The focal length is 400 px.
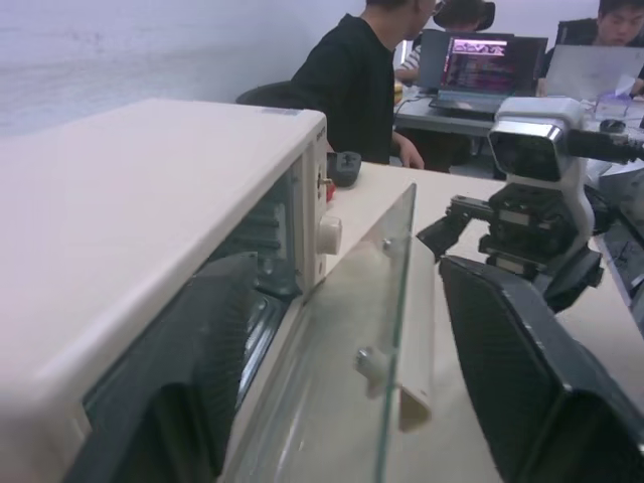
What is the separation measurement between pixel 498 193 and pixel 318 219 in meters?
0.150

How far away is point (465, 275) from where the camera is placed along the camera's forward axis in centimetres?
8.9

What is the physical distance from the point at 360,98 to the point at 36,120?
66.6 centimetres

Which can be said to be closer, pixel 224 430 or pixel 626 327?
pixel 224 430

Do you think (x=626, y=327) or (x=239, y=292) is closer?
(x=239, y=292)

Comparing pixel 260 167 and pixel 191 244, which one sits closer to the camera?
pixel 191 244

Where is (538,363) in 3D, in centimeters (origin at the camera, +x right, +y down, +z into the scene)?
(3.4, 1.9, 6.2)

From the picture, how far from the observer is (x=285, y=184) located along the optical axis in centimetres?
31.5

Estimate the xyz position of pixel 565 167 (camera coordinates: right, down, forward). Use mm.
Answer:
(144, -44, 233)

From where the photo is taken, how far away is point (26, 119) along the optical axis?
1.645 ft

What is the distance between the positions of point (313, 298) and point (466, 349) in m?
0.305

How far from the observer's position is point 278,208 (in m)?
0.327

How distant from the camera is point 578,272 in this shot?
0.831ft

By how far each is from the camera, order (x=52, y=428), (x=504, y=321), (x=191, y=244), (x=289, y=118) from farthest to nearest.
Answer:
(x=289, y=118)
(x=191, y=244)
(x=52, y=428)
(x=504, y=321)

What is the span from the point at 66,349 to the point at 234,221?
0.330 ft

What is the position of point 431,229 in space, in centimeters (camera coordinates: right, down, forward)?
(8.1, -0.9, 29.5)

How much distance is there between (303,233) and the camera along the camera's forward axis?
1.105 feet

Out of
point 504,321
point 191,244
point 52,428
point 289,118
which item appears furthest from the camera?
point 289,118

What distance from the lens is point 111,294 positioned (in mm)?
125

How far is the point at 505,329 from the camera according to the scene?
6.9cm

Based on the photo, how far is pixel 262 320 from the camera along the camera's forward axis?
1.096ft

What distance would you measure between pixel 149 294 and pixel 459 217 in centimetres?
23.3

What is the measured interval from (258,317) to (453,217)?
0.178 metres
